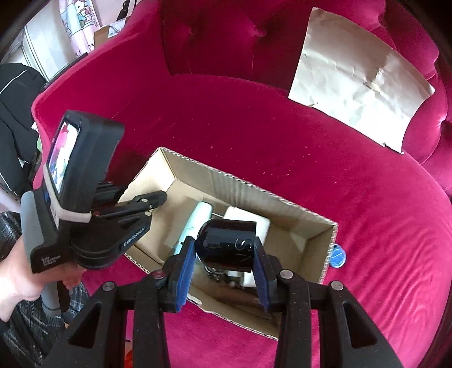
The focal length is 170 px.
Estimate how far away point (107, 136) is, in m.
0.08
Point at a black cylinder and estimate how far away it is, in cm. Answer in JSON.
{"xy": [225, 243], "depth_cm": 10.8}
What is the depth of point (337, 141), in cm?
24.7
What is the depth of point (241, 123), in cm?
27.5
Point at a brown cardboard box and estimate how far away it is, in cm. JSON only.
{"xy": [300, 237], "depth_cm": 19.2}
